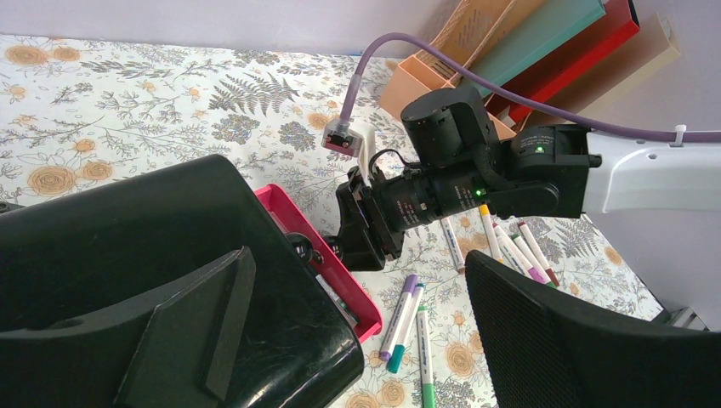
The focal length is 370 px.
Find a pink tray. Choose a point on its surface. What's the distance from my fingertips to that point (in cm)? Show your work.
Where the fingertips would meet: pixel (356, 254), depth: about 14.9 cm
Pink tray: pixel (276, 201), depth: about 36.3 cm
Forward = object depth - fingertip depth = 36.3 - 14.9 = 21.4 cm
Right of the fingertips: about -8.3 cm
Down from the fingertips: about -2.5 cm
Distance = sqrt(forward^2 + right^2 + down^2) = sqrt(21.4^2 + (-8.3)^2 + (-2.5)^2) = 23.1 cm
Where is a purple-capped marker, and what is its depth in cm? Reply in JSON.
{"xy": [401, 312], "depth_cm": 45.0}
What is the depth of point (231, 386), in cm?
18.8
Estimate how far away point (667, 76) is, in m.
0.67
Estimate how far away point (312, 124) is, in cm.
59.3
